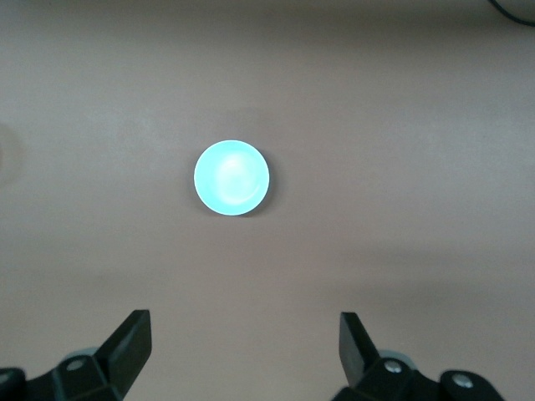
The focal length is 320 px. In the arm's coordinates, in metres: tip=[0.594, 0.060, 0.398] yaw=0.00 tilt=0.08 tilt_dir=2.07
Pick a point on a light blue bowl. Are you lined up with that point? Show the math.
Light blue bowl: at (231, 177)
Where the gripper would land: (270, 226)
Gap right in the image ≈ -0.067 m
Gap up in the image ≈ 0.084 m
Image right, in the arm's axes = (cos(yaw), sin(yaw)) = (cos(0.00), sin(0.00)) = (1.000, 0.000)
Image up, in the arm's axes = (-sin(yaw), cos(yaw)) = (0.000, 1.000)
Move = gap right × image right + gap up × image up = -0.067 × (1.000, 0.000) + 0.084 × (0.000, 1.000) = (-0.067, 0.084) m
Target = tip + move = (0.594, 0.060) + (-0.067, 0.084) = (0.527, 0.144) m
Distance to move = √((-0.067)² + 0.084²) = 0.107 m
Lined up (within 0.02 m)? 0.107 ≥ 0.02, so no
